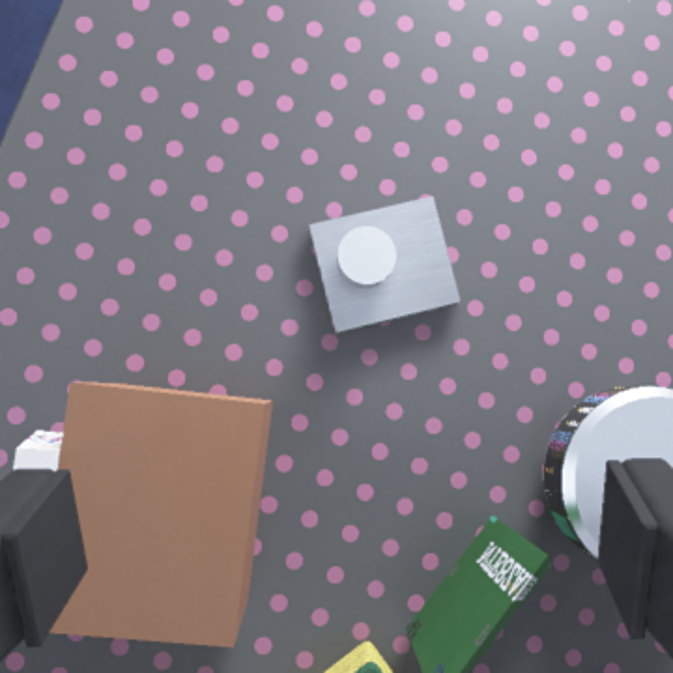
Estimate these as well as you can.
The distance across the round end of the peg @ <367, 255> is 1.0 in.
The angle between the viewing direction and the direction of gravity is 4 degrees.
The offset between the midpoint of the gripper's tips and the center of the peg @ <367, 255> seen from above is 3.3 in.
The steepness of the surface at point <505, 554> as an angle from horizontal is 90 degrees.
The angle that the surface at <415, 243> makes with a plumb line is 90 degrees.
